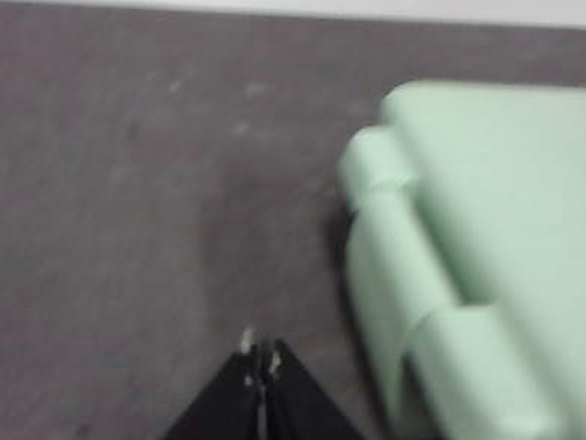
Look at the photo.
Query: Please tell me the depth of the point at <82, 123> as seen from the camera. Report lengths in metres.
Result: 0.456
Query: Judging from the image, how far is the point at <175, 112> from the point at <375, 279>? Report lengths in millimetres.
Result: 267
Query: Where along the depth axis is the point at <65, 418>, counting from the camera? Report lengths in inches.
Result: 10.3
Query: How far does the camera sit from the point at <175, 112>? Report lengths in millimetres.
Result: 484
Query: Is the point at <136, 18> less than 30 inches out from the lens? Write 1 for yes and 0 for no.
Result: 1
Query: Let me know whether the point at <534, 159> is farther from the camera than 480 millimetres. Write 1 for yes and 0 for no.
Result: 0
